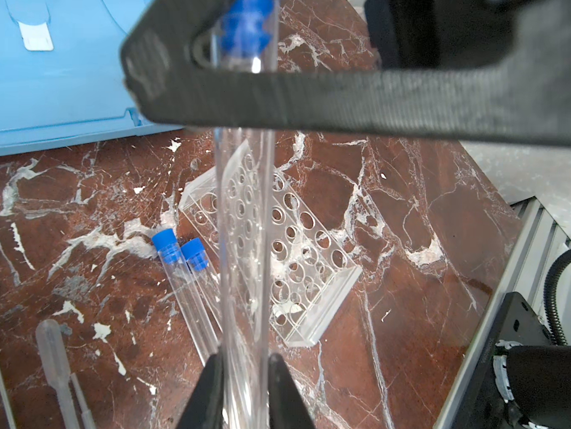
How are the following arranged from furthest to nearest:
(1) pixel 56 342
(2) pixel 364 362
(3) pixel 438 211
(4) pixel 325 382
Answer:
(3) pixel 438 211 > (2) pixel 364 362 > (4) pixel 325 382 > (1) pixel 56 342

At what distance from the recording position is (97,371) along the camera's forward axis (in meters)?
0.156

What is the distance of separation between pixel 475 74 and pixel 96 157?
0.229 m

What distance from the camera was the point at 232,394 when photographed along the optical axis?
0.275ft

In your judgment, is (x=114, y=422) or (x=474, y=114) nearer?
(x=474, y=114)

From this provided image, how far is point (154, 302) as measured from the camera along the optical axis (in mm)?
184

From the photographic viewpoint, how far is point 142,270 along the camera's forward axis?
0.187m

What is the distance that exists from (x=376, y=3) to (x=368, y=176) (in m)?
0.275

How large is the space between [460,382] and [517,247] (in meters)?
0.232

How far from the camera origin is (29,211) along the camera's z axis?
6.41 inches

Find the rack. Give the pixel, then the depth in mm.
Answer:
(306, 272), 253 mm

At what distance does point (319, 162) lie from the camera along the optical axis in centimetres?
31.3

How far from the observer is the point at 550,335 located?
0.379 metres

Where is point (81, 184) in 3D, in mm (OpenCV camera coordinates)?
(-148, -20, 184)

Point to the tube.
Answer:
(243, 241)

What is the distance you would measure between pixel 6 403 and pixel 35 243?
0.268 ft

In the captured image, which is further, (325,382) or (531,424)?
(531,424)

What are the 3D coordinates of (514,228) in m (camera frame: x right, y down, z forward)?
(0.323, 0.018, 0.459)

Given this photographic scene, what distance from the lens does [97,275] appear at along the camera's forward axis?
172mm
